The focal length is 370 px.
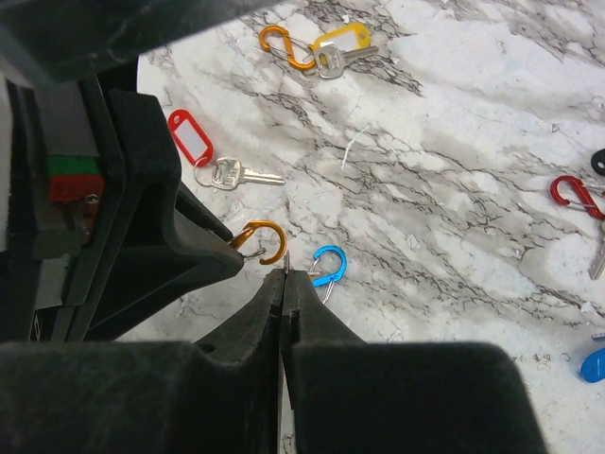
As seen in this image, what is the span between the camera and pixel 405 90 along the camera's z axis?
28.7 cm

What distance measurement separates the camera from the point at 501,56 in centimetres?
29.6

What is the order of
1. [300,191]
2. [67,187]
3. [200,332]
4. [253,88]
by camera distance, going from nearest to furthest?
1. [67,187]
2. [200,332]
3. [300,191]
4. [253,88]

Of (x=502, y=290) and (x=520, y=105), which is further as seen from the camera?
(x=520, y=105)

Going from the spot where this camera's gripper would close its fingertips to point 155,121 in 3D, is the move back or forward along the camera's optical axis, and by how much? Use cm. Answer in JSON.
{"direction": "back", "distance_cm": 7.5}

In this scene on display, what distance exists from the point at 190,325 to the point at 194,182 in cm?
10.0

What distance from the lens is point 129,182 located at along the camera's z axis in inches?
2.61

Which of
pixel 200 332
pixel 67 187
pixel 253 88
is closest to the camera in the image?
pixel 67 187

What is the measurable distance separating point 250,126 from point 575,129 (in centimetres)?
24.6

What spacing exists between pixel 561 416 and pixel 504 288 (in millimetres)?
83

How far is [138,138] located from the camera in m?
0.07

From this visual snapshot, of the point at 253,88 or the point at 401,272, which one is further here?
the point at 253,88

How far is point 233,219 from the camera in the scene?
260mm

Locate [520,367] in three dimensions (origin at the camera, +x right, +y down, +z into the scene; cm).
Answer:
(13.8, 8.9, 23.6)

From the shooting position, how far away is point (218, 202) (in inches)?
10.38

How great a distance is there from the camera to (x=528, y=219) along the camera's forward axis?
0.26m

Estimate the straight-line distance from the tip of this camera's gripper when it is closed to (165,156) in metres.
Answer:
0.09

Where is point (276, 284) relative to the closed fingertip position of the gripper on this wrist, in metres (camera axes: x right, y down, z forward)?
(-0.002, 0.000, -0.029)

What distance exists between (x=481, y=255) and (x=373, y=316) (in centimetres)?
8.6

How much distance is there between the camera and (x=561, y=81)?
29.0cm

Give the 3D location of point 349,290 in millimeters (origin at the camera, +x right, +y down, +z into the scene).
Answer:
(30, 41, 248)

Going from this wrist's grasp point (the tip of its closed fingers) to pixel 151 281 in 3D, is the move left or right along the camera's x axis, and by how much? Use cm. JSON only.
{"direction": "left", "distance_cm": 4.8}

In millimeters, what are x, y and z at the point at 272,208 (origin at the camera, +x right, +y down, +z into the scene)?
(-22, -14, 262)

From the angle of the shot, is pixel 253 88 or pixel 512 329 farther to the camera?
pixel 253 88

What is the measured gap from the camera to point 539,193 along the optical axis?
0.873ft

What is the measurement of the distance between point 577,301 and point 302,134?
22.1 centimetres

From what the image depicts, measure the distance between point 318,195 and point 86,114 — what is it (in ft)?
0.68
